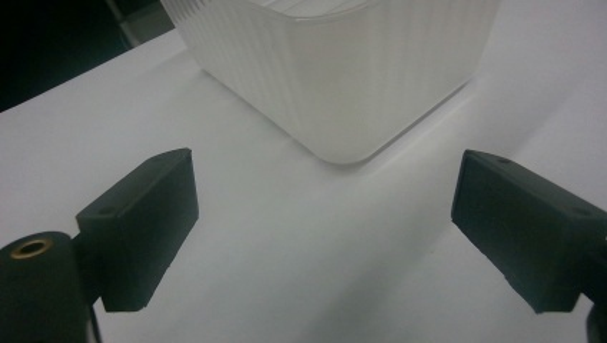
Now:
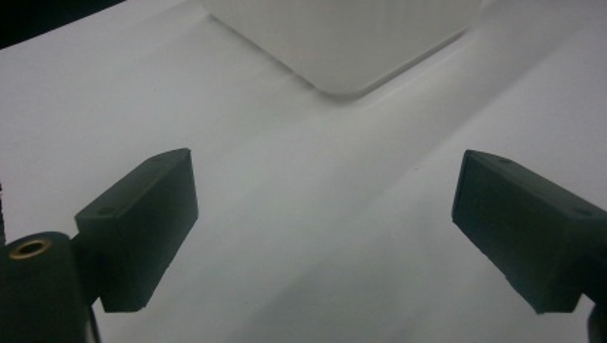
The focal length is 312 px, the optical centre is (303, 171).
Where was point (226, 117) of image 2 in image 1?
[222, 190]
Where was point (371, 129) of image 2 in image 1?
[377, 203]
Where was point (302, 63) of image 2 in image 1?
[300, 131]
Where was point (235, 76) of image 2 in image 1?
[230, 140]
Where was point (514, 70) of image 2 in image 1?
[525, 126]
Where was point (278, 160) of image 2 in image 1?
[279, 244]
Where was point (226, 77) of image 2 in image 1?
[221, 141]
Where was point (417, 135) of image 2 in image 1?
[428, 209]
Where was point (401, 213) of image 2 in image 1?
[419, 313]
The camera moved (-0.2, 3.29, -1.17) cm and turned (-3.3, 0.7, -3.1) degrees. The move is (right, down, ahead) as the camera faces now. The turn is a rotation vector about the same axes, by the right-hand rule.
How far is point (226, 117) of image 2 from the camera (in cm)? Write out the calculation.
Match in image 1: (222, 190)
Lens distortion: small
Corrected for the turn = (222, 190) rotated by (3.3, -0.7, 3.1) degrees = (218, 168)
Parallax in y = 168 - 117 = 51 px
Pixels from centre = 168 - 171 = -3 px
Depth = (focal length × move down - pixels from centre × move ahead) / parallax = (312 × 3.29 - (-3) × (-1.17)) / 51 = (1026.48 - 3.51) / 51 = 1022.97 / 51 = 20.1 cm
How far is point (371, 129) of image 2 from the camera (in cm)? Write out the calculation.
Match in image 1: (377, 203)
Lens distortion: small
Corrected for the turn = (377, 203) rotated by (3.3, -0.7, 3.1) degrees = (371, 189)
Parallax in y = 189 - 129 = 60 px
Pixels from centre = 189 - 171 = 18 px
Depth = (focal length × move down - pixels from centre × move ahead) / parallax = (312 × 3.29 - 18 × (-1.17)) / 60 = (1026.48 - (-21.06)) / 60 = 1047.54 / 60 = 17.5 cm
